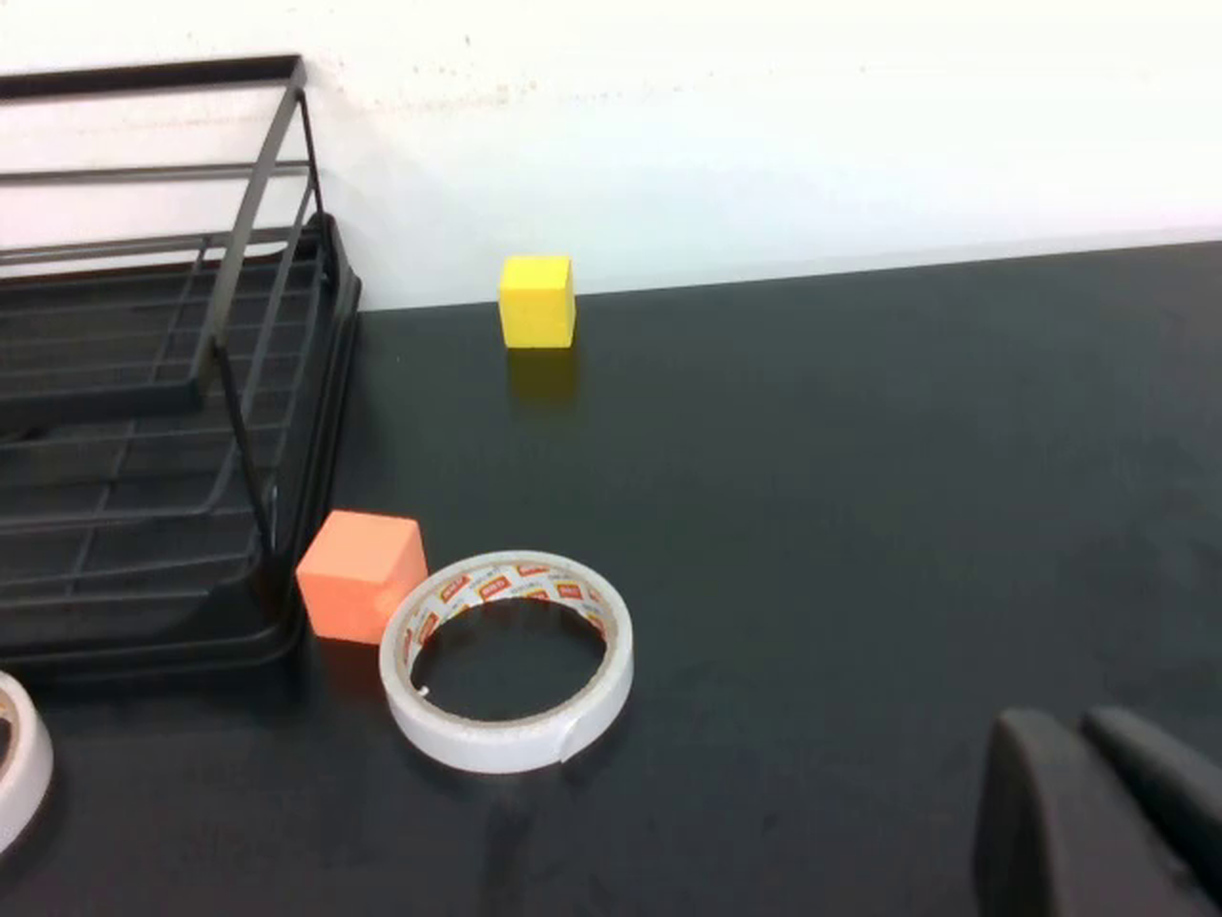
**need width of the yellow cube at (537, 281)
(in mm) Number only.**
38

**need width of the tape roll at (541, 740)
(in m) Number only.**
0.093

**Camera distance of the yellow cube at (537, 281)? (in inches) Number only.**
23.7

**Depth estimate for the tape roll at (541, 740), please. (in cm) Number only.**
40.4

